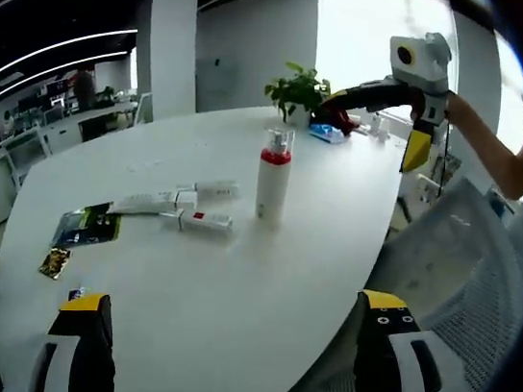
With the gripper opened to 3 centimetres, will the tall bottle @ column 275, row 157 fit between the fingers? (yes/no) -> No
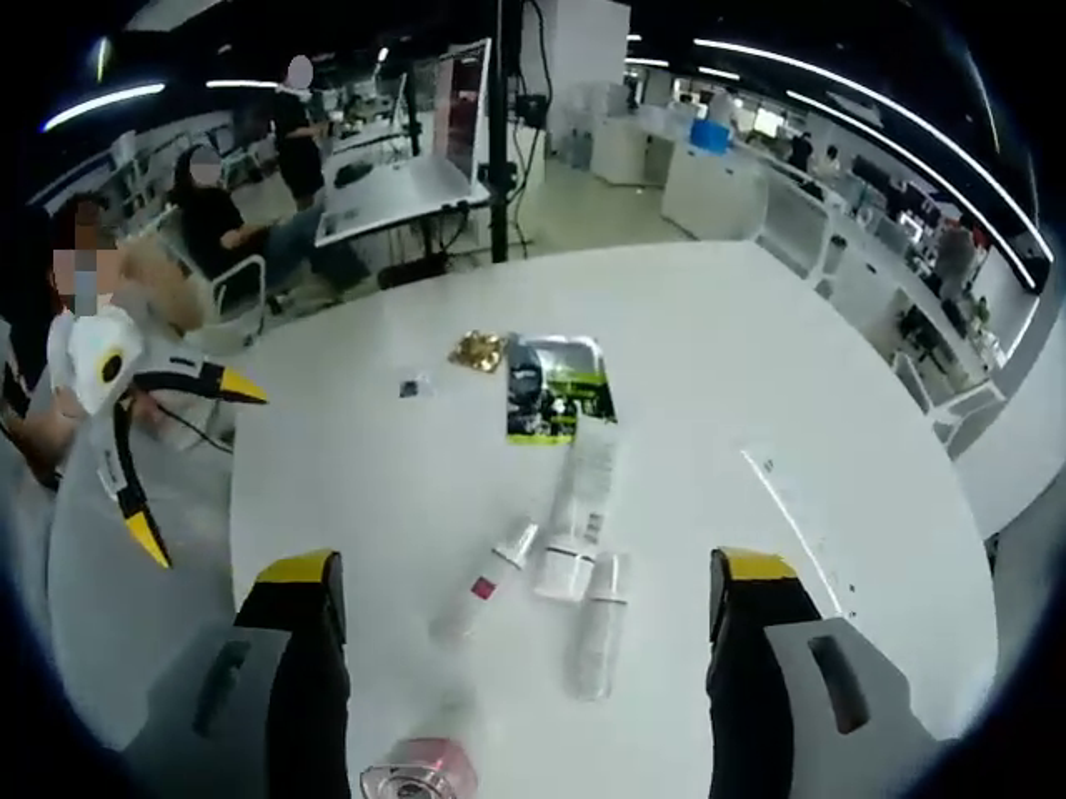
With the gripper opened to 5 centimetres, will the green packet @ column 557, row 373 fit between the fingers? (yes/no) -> No
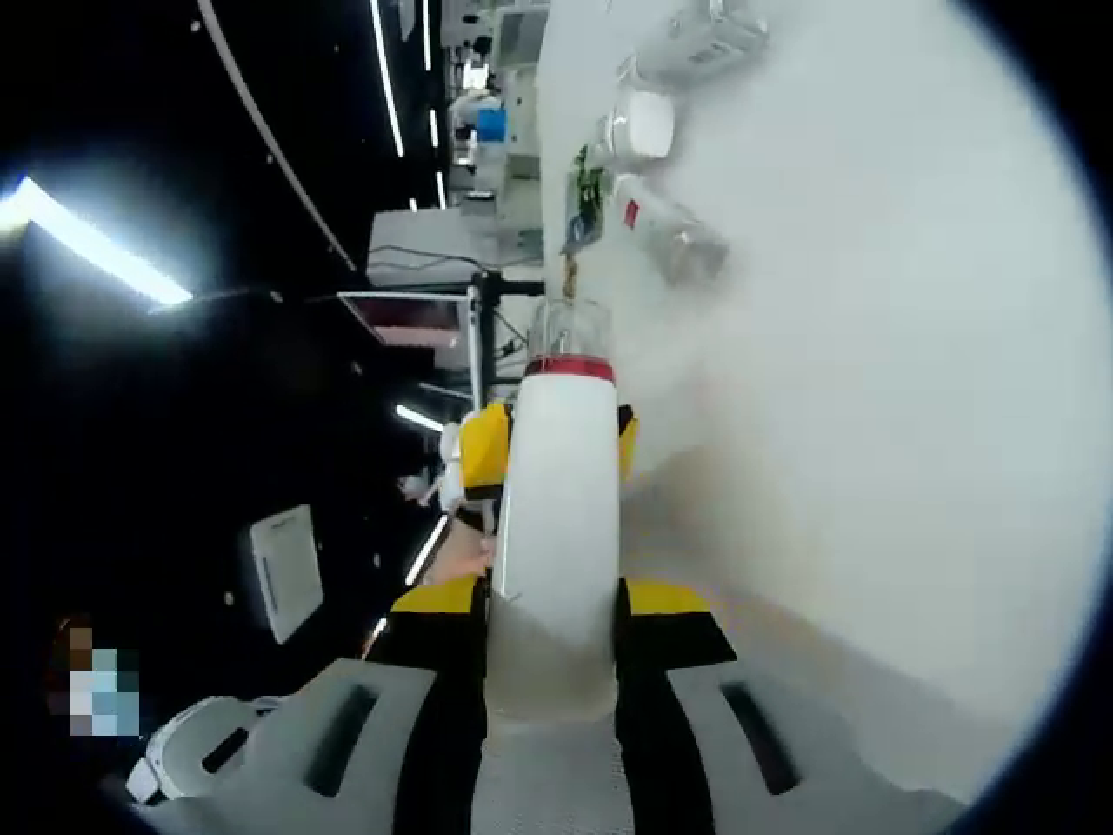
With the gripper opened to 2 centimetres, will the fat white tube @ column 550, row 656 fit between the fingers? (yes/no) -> No
